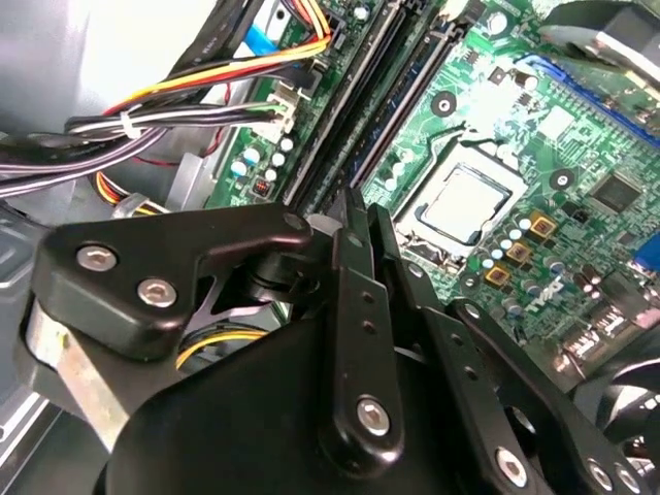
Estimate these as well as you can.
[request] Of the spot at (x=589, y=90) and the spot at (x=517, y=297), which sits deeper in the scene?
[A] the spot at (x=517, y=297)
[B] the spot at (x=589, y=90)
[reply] A
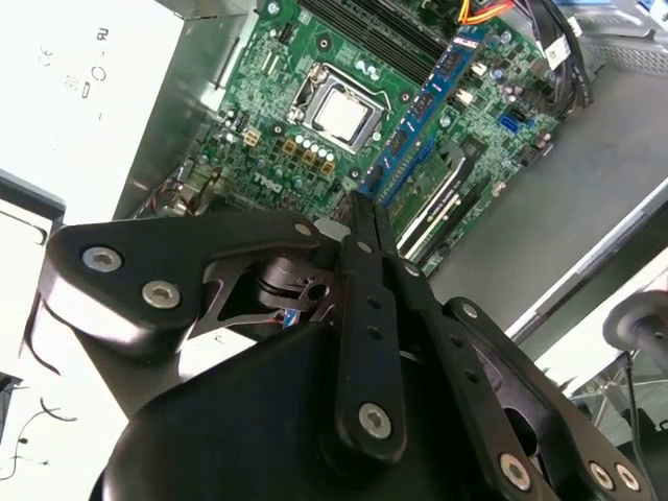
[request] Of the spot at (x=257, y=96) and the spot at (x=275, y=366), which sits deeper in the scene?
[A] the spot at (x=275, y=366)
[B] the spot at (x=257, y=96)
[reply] B
